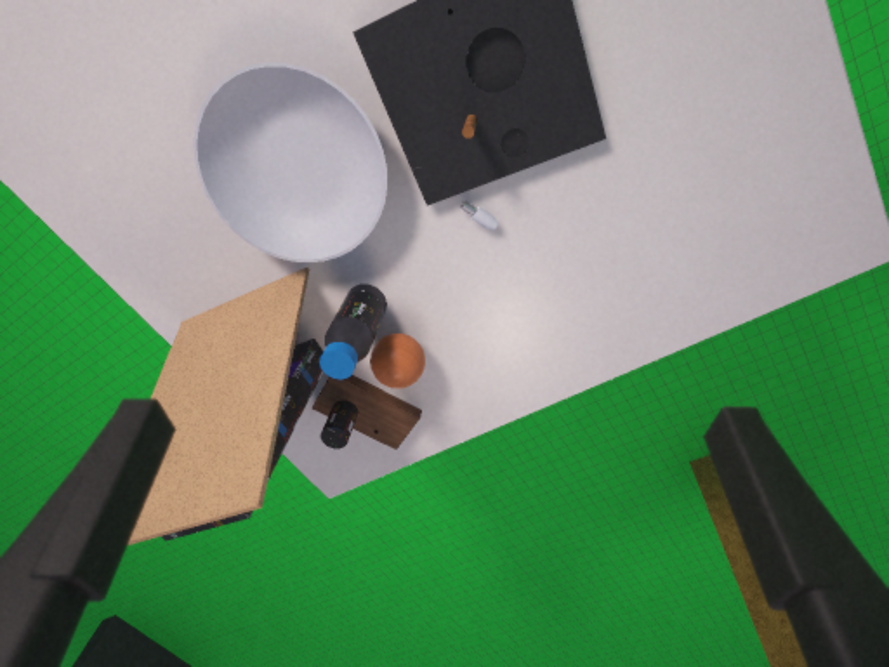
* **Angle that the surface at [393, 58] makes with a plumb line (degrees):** 90
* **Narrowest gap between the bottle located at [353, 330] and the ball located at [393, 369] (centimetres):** 1.2
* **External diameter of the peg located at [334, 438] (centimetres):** 3.0
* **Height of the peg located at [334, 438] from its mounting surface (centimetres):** 4.6
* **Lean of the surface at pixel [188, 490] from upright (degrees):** 18
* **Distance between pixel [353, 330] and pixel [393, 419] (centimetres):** 17.4
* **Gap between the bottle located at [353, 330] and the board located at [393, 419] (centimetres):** 7.1
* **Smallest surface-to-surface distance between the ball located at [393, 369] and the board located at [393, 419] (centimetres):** 3.9
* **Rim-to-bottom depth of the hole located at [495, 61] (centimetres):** 0.8
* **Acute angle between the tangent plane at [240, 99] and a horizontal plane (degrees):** 43
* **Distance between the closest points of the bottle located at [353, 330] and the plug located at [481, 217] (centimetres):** 12.0
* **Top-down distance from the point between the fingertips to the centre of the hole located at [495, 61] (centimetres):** 3.1
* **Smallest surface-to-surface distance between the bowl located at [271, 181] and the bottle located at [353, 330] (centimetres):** 4.4
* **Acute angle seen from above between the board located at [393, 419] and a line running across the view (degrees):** 30
